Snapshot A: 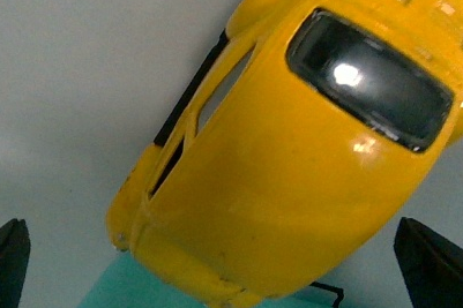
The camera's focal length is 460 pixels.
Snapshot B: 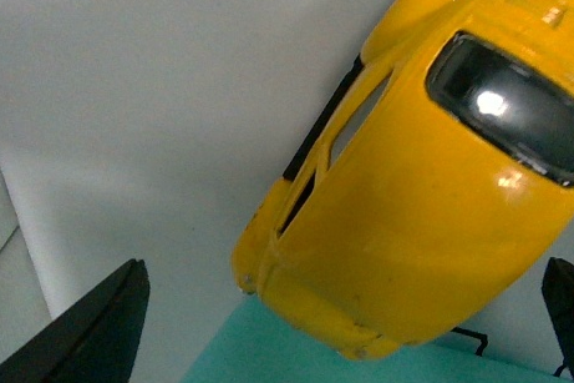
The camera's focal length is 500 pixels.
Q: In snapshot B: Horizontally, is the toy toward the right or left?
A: right
